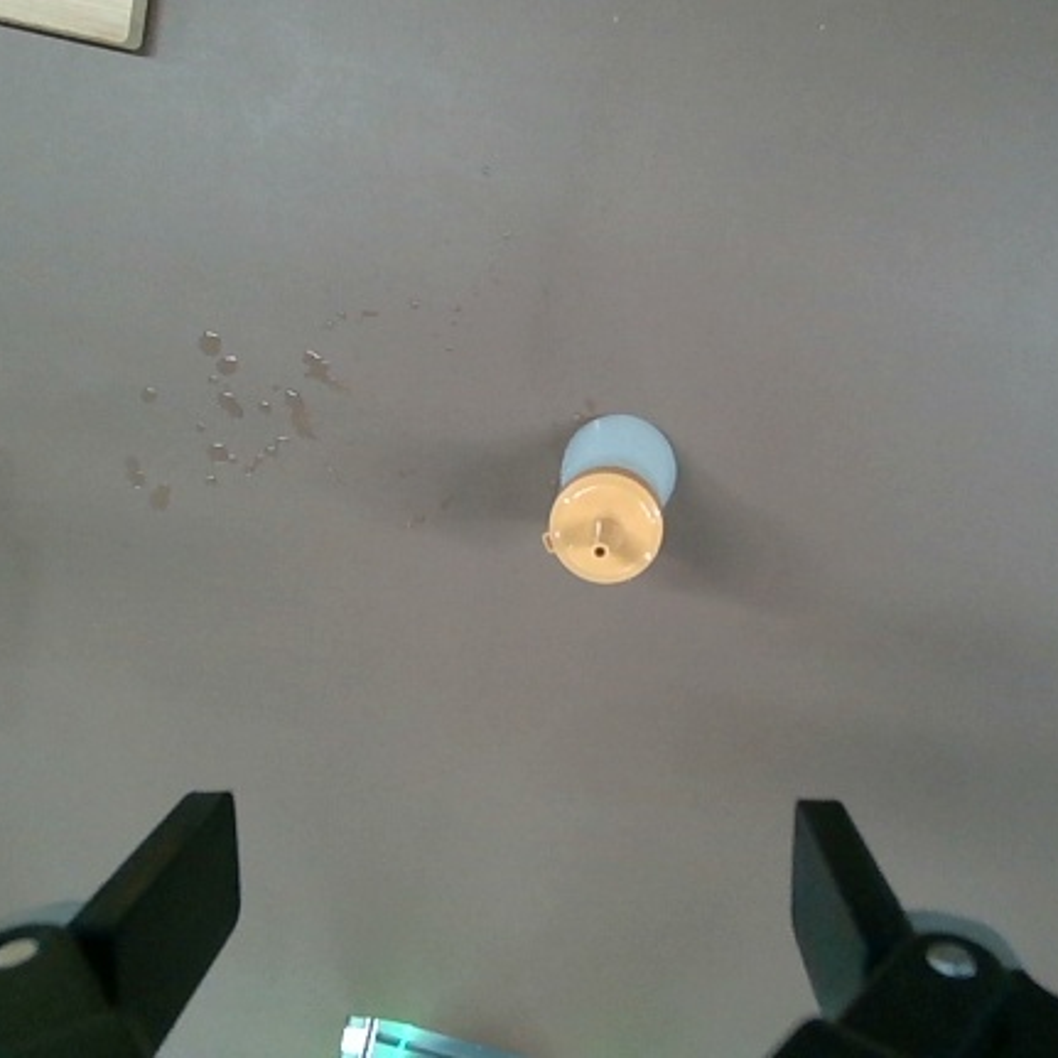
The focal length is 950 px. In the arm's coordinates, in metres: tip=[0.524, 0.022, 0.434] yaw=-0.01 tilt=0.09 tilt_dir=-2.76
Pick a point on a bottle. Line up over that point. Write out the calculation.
Bottle: at (610, 504)
Where the gripper would land: (603, 514)
Error right in the picture ≈ 0.003 m
Error up in the picture ≈ 0.005 m
Picture right, in the arm's axes = (cos(yaw), sin(yaw)) = (cos(-0.01), sin(-0.01)) = (1.000, -0.010)
Picture up, in the arm's axes = (-sin(yaw), cos(yaw)) = (0.010, 1.000)
Move = error right * picture right + error up * picture up = 0.003 * (1.000, -0.010) + 0.005 * (0.010, 1.000) = (0.003, 0.005) m
Target = tip + move = (0.524, 0.022) + (0.003, 0.005) = (0.527, 0.027) m
Length of the move = sqrt(0.003^2 + 0.005^2) = 0.006 m
Lined up already (within 0.02 m)? 0.006 < 0.02, so yes
